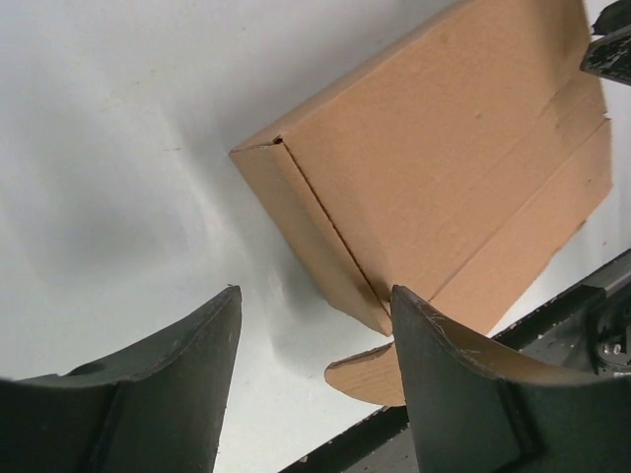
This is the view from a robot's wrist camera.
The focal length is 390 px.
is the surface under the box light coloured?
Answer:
yes, it's a pale grey-white.
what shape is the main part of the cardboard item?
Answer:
it's a flat, rectangular box shape.
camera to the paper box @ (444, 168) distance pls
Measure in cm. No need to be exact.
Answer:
16
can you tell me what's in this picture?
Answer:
a brown cardboard box with an open flap sits on a pale surface, with dark gripper fingers in front of it and some dark equipment off to the right.
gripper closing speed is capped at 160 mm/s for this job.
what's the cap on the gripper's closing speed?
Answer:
it's capped at 160 mm/s.
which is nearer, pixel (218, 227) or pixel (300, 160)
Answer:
pixel (300, 160)
